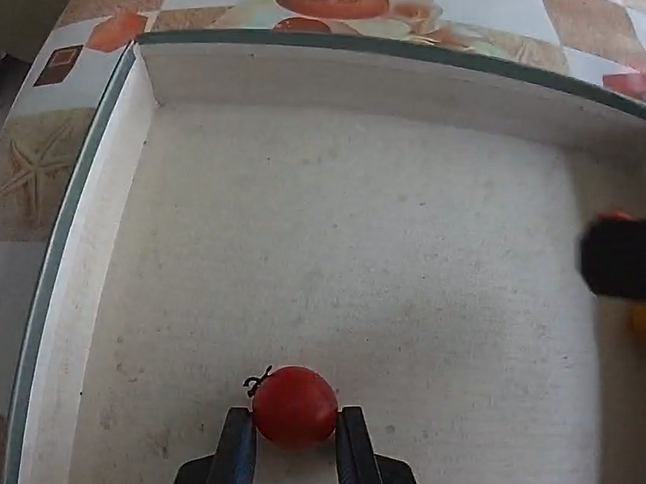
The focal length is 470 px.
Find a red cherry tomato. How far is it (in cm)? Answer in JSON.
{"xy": [294, 407], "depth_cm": 11.3}
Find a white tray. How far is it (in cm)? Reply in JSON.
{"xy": [369, 83], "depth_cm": 15.2}
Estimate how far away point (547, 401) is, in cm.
13.0
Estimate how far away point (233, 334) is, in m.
0.140
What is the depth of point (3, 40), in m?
0.685
